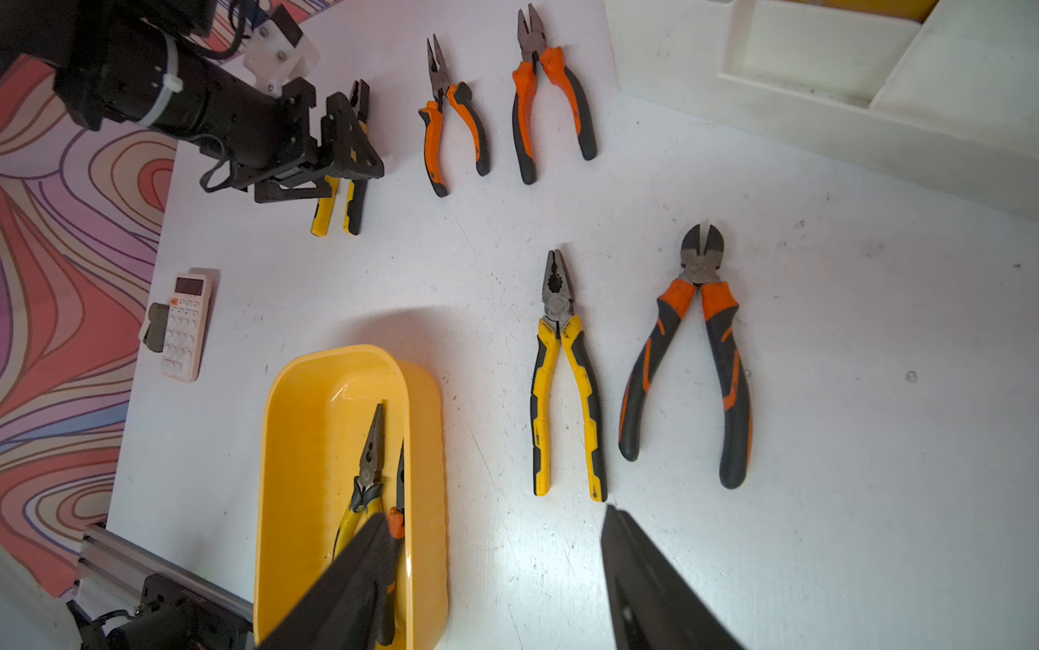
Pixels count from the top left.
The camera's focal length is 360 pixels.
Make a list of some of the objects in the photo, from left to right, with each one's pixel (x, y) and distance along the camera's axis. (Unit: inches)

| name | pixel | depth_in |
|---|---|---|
| white calculator | [185, 333] | 19.6 |
| yellow plastic bin | [320, 408] | 14.8 |
| yellow pliers | [366, 501] | 13.1 |
| orange and black pliers | [459, 96] | 14.0 |
| orange and black pliers | [532, 40] | 13.2 |
| yellow pliers | [559, 323] | 11.1 |
| orange and black pliers | [719, 307] | 9.3 |

